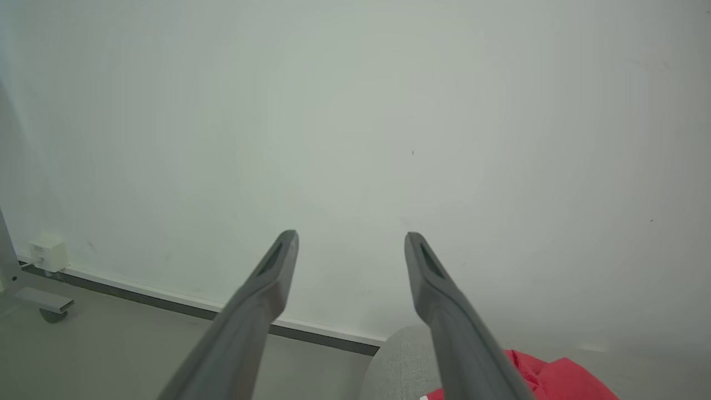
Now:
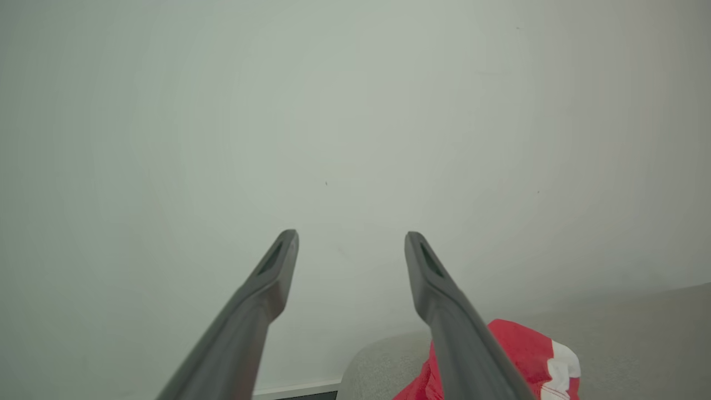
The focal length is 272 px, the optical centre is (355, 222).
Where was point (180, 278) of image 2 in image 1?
[256, 211]
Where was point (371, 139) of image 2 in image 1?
[478, 117]
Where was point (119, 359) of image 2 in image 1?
[195, 263]
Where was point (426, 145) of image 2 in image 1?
[540, 138]
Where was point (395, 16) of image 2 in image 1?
out of view
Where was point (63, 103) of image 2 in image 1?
[180, 19]
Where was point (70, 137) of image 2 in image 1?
[183, 56]
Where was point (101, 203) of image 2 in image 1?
[202, 125]
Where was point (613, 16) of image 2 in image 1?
out of view
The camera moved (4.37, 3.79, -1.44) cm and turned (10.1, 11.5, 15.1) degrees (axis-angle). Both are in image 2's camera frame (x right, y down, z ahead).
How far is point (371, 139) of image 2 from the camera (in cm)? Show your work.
Same point in image 1: (478, 117)
Lens distortion: small
Corrected for the turn = (478, 117) rotated by (-10.1, -11.5, -15.1) degrees = (391, 155)
Shift in x = 391 - 371 = 20 px
Pixels from centre = 391 - 355 = 36 px
Depth = (focal length * move right - pixels from centre * move ahead) / shift = (272 * 4.37 - 36 * (-1.44)) / 20 = (1188.64 - (-51.84)) / 20 = 1240.48 / 20 = 62.0 cm
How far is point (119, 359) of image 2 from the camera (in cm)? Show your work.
Same point in image 1: (195, 263)
Lens distortion: too large to triangulate
Depth by eye: about 63.8 cm
